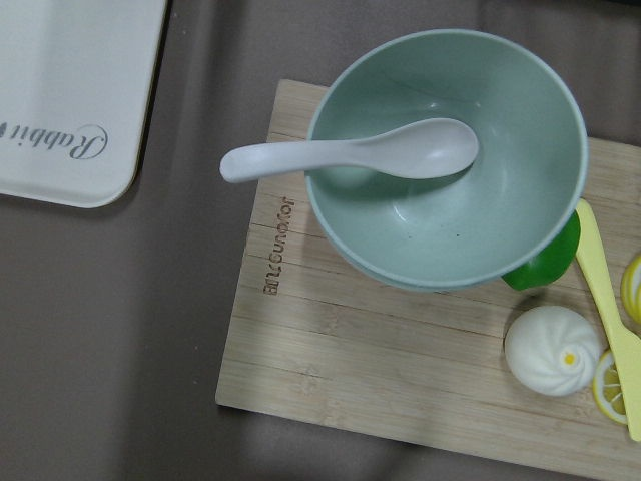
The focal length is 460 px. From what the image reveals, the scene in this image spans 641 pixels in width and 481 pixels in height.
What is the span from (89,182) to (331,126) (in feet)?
0.663

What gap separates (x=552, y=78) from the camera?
22.7 centimetres

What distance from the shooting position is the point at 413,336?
333 millimetres

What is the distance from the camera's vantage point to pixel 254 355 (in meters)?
0.333

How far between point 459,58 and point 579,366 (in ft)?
0.675

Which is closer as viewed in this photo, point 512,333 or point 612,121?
point 512,333

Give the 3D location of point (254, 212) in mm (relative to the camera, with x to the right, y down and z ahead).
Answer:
(-48, -19, 334)

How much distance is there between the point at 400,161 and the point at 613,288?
194 millimetres

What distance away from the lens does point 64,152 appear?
1.144 ft

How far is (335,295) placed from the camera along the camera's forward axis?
333 millimetres

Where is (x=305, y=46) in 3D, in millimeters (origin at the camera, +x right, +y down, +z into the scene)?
(-12, -145, 350)

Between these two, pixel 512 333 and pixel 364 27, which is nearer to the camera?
pixel 512 333

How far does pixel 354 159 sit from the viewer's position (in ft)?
0.821

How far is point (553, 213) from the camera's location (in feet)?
0.725

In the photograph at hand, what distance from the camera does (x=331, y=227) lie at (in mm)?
239

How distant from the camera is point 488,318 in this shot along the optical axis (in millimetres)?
333

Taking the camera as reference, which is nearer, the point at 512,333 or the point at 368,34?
the point at 512,333

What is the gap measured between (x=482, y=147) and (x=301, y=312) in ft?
0.537

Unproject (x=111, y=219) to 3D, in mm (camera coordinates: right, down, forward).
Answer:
(-157, -14, 346)

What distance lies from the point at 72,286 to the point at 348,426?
0.747 ft

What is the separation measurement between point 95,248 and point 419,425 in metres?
0.270
